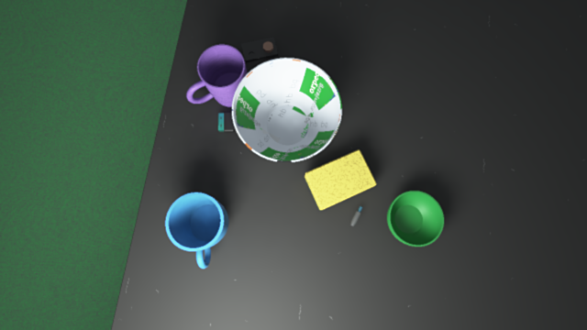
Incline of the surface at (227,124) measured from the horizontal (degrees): 4
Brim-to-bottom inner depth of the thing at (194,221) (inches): 3.3
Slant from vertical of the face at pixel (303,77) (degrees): 27
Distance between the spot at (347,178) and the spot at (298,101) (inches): 6.7
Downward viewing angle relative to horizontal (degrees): 79
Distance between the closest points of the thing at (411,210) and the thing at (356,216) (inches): 1.7
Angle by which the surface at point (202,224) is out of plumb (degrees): 90
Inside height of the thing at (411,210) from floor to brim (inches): 1.4
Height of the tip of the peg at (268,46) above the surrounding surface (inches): 0.3
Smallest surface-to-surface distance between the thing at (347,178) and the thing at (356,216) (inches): 0.8
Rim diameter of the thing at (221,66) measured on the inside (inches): 2.9
